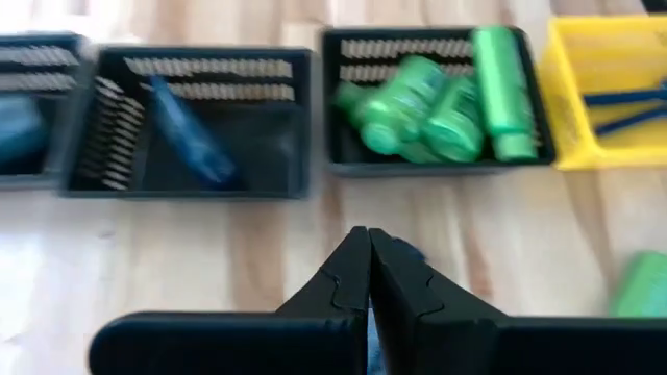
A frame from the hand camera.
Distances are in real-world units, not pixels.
Q: distance between the point at (180, 245) and the point at (141, 72)? ~134 mm
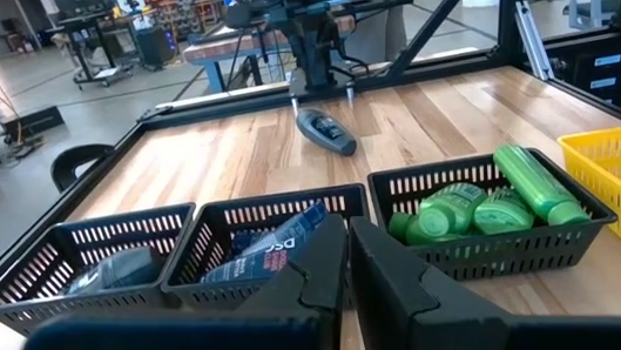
Q: distance between the point at (69, 268) and the point at (106, 157)? ~302 mm
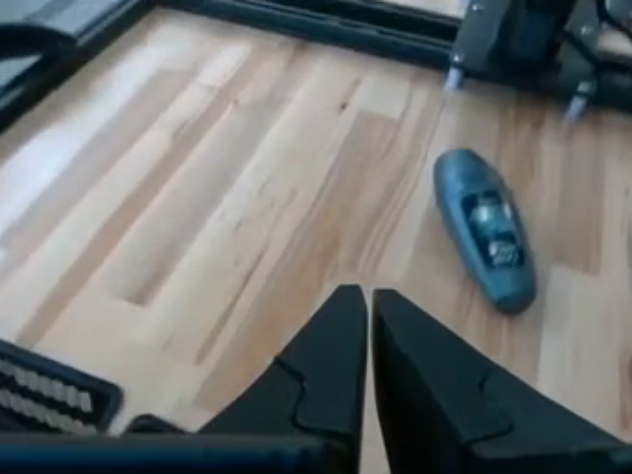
Q: distance between the point at (45, 417) and the point at (117, 80)? ~327 mm
